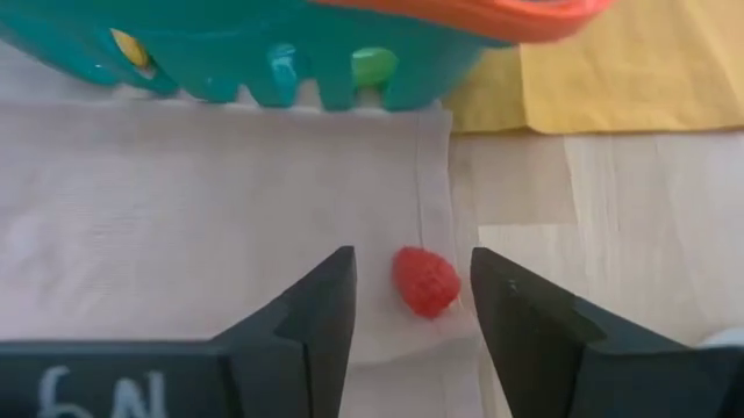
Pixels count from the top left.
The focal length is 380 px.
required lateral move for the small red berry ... right
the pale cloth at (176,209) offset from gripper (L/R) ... left: 3.6 in
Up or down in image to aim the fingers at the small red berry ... down
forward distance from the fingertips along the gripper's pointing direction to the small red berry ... 1.1 in
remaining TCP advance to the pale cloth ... 2.0 in
